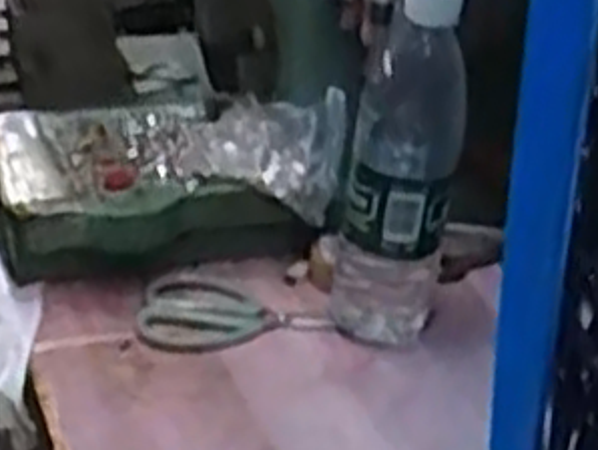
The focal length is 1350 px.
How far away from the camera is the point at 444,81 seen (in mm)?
806

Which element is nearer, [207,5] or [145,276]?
[145,276]

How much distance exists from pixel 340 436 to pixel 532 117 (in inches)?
12.91

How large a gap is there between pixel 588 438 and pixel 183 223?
33.8 cm

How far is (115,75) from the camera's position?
1.09 metres

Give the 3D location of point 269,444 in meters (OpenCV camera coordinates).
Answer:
(-0.017, 0.124, 0.757)

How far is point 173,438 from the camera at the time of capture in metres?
0.76

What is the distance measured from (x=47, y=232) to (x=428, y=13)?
0.28 meters

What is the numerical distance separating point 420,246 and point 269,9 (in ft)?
0.79

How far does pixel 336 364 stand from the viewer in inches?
33.34

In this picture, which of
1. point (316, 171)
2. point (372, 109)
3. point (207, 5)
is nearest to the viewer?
point (372, 109)

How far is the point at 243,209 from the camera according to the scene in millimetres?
905

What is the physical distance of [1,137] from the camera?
95.6cm

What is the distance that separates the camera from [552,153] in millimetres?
533

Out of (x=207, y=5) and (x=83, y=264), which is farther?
(x=207, y=5)

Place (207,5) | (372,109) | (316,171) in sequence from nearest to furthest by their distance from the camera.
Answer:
1. (372,109)
2. (316,171)
3. (207,5)

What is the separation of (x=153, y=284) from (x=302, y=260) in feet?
0.34

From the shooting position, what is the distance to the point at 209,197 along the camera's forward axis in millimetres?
897

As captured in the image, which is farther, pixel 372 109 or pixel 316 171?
pixel 316 171

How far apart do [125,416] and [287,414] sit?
95 mm

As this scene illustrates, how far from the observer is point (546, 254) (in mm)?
550

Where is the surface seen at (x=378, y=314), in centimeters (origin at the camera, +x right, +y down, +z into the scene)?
(5.2, 5.9, 88.1)

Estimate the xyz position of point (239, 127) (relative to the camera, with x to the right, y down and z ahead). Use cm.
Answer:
(-4.0, -6.7, 94.7)
